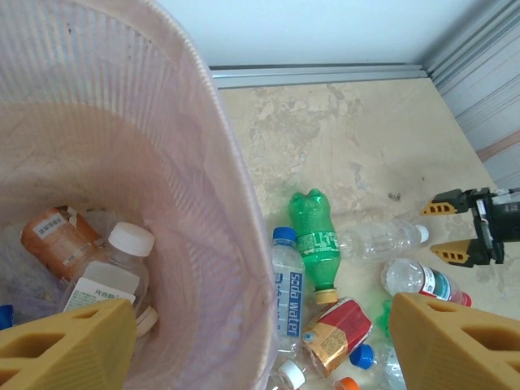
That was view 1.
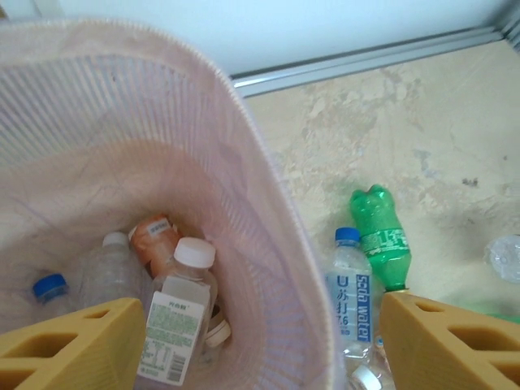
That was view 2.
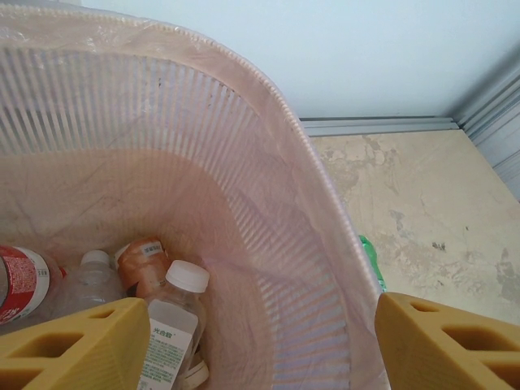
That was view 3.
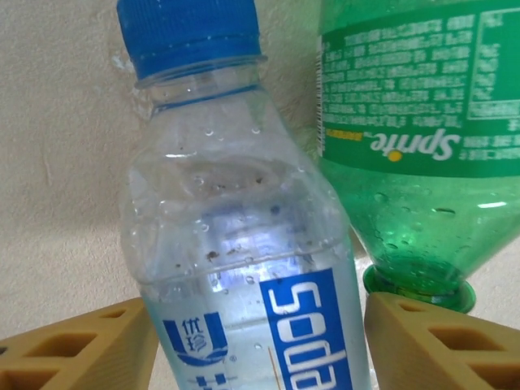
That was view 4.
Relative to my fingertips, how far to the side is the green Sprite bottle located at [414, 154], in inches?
1.2 to the right
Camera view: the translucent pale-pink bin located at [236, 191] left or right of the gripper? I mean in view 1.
left
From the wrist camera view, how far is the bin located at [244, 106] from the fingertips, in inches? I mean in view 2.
4.1
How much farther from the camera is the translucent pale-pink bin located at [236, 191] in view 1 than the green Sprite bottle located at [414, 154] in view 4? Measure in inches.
3.2
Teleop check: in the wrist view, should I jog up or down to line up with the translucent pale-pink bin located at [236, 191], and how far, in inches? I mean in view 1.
0.4 up
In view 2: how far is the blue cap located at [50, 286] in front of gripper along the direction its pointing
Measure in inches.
8.1
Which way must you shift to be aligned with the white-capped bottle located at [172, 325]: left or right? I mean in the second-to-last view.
left
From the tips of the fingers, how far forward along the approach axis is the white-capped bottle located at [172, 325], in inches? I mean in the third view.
5.4
